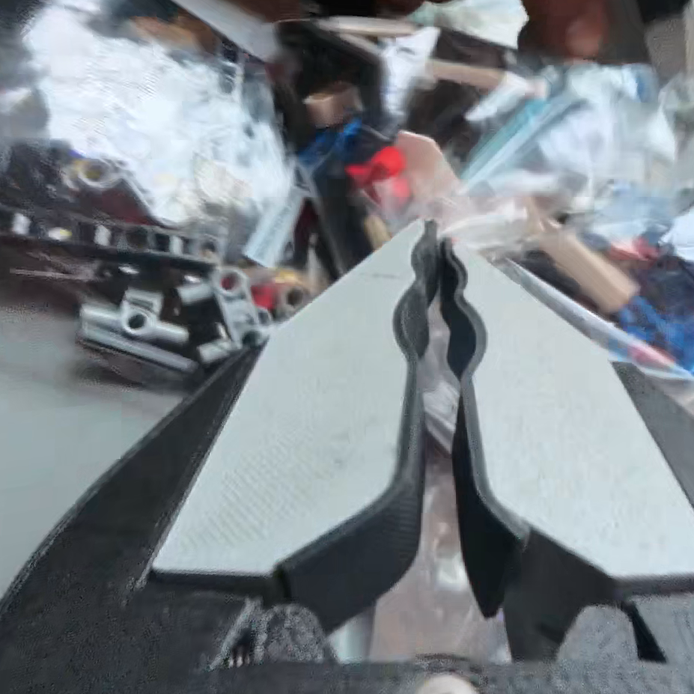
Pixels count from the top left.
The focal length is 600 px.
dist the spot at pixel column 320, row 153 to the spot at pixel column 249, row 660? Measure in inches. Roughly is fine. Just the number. 5
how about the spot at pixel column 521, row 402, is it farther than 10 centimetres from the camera No.
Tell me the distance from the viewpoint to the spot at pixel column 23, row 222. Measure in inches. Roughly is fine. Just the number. 6
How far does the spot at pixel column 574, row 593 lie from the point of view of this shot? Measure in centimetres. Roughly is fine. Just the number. 7
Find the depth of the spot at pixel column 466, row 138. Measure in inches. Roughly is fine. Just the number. 7
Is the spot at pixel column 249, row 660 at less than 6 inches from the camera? Yes.
